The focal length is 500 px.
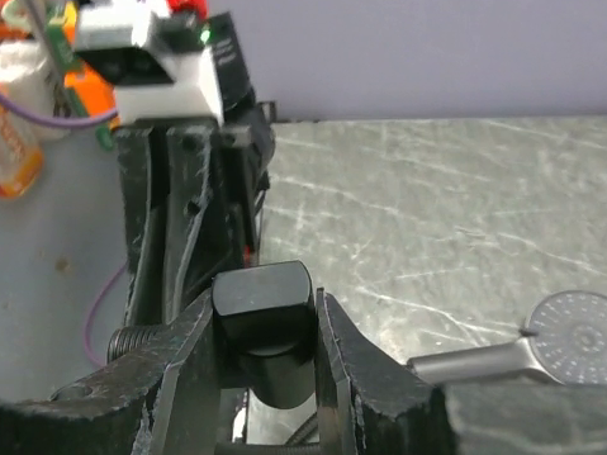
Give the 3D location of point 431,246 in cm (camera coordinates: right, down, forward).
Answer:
(16.0, 2.4, 63.1)

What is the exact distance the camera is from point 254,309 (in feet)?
0.384

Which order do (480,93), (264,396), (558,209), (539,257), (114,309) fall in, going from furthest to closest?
(480,93)
(558,209)
(539,257)
(114,309)
(264,396)

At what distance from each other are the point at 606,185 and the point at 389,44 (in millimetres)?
358

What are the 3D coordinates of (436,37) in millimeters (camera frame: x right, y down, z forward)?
(189, -271, 723)

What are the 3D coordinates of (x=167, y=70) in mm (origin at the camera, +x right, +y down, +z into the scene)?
(-69, -80, 254)

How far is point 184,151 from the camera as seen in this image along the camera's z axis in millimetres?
256

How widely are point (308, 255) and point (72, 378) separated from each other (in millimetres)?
305

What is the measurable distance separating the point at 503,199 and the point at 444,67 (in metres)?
0.226

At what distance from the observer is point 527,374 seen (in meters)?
0.513

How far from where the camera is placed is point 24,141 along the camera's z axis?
0.678 meters

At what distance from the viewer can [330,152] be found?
74.8 centimetres

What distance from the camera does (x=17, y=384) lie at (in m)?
0.521

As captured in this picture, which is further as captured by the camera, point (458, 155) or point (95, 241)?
point (458, 155)

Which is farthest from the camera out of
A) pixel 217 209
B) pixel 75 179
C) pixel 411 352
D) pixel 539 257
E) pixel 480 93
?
pixel 480 93

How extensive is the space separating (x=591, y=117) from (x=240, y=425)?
69.2cm

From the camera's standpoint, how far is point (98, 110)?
70.0 cm

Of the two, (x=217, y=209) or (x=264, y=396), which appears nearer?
(x=264, y=396)

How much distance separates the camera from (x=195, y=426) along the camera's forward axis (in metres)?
0.088

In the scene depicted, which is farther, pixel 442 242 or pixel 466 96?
pixel 466 96

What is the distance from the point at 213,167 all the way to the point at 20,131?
0.541m

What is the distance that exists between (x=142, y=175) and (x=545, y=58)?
69.3 cm

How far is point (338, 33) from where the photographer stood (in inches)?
28.30
